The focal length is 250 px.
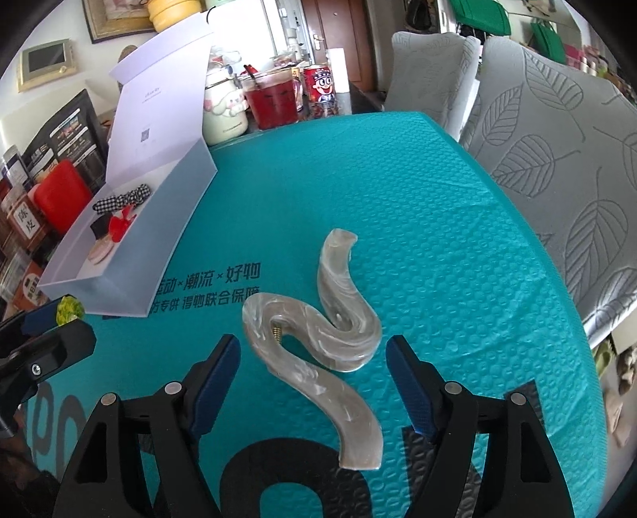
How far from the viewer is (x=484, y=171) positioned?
0.19m

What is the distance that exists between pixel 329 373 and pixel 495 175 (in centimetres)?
38.6

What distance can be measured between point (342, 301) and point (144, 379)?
154 millimetres

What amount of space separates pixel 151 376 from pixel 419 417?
17.0 centimetres

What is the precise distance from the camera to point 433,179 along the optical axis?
0.654 ft

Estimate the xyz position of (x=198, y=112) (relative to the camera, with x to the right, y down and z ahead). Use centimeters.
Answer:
(-15.3, -21.3, 25.1)

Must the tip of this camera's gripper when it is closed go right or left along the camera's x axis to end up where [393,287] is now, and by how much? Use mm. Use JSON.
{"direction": "right", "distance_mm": 49}

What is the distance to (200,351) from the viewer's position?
0.14 meters

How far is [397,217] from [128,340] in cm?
24.7

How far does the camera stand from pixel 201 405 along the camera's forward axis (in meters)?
0.07

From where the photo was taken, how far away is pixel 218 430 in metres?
0.11

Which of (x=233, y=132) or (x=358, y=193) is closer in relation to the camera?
(x=358, y=193)

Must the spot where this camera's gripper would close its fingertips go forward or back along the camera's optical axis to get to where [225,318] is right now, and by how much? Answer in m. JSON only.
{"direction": "forward", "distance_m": 0.028}

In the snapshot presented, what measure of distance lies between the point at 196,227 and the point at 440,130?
31.1cm

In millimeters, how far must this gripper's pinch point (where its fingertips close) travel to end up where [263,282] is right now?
62

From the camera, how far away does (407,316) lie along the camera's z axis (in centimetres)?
13.6

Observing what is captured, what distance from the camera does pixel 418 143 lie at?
0.24m

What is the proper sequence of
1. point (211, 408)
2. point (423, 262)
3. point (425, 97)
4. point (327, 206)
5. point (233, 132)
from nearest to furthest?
point (211, 408) < point (423, 262) < point (327, 206) < point (233, 132) < point (425, 97)

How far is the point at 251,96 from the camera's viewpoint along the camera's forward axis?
31.6 centimetres

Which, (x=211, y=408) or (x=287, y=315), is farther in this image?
(x=287, y=315)

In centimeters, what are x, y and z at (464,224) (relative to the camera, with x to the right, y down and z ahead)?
(11.8, -3.6, 16.3)

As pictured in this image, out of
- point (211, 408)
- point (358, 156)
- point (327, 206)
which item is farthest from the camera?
point (358, 156)

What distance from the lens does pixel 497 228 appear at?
151 mm

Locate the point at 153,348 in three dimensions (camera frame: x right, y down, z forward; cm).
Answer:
(-12.1, 5.8, 15.1)

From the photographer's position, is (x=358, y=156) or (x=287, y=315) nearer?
(x=287, y=315)

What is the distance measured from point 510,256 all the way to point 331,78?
534 millimetres

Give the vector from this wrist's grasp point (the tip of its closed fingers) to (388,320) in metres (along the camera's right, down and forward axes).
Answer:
(0.043, -0.008, 0.008)
